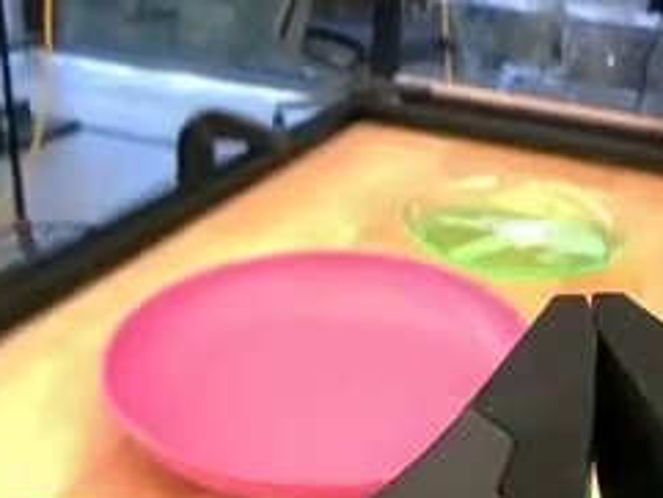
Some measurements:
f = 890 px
Along the camera's viewing axis, point (645, 482) is 75 millimetres out.
The picture puts point (601, 268) at a depth of 560 millimetres.
The estimated distance from point (265, 17) to point (70, 17) is 919 millimetres.
Relative to the camera, point (447, 452) sits at a depth of 67 millimetres.
The distance of point (196, 39) from point (645, 482) is about 3910 millimetres.
Comparing how far point (265, 17) and point (623, 163) are from the camera, the nearer is point (623, 163).
